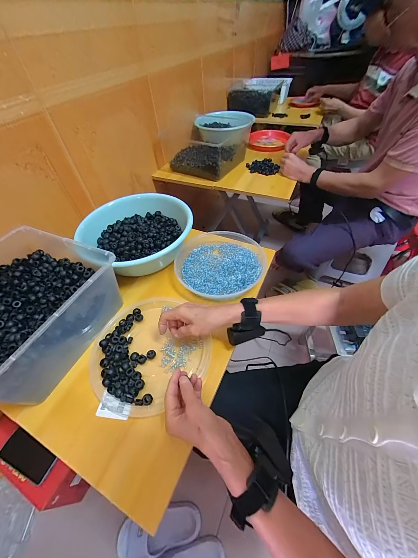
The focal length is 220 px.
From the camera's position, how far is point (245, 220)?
4.903 feet

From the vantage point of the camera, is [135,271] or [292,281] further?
[292,281]

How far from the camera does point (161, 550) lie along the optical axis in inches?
23.08

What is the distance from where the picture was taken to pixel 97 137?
0.701 metres

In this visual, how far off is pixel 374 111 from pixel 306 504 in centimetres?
119.0

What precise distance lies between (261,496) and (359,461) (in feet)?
0.376

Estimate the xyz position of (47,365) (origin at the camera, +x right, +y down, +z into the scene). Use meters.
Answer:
(-0.286, 0.154, 0.396)

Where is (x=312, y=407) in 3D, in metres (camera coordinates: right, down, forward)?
(0.168, 0.208, 0.362)

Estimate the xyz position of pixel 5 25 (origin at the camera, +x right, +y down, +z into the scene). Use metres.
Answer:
(-0.411, -0.510, 0.450)

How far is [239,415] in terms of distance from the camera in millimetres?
402

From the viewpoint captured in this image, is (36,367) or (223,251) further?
(223,251)

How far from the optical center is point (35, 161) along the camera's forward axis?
562 mm

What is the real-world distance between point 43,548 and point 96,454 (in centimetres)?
61.1

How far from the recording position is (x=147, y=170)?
92.0 centimetres

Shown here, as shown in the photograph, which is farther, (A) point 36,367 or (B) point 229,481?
(A) point 36,367

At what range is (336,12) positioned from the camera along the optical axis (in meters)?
1.558

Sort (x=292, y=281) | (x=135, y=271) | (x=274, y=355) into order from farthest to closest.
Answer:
1. (x=292, y=281)
2. (x=274, y=355)
3. (x=135, y=271)

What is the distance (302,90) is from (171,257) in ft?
7.020

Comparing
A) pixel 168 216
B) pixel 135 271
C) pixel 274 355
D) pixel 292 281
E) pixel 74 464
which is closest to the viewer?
pixel 74 464

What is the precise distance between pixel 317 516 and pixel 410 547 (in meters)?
0.204

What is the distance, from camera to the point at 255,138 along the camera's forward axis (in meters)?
1.120

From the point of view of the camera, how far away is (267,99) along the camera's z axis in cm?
138.8

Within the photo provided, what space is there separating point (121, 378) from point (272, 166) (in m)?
0.925
